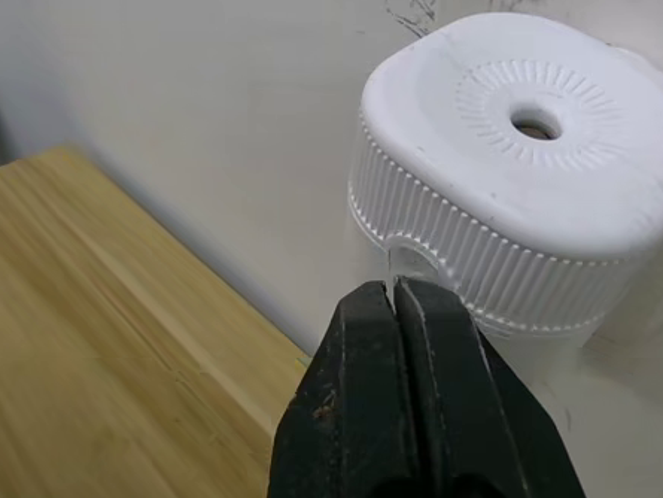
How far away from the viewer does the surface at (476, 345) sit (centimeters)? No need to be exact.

Roughly 7 centimeters.

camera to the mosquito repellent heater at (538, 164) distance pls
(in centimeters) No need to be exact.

Estimated at 9 centimeters.

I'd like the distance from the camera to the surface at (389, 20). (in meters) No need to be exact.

I'd estimate 0.20 meters.

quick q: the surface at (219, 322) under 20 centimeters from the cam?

no

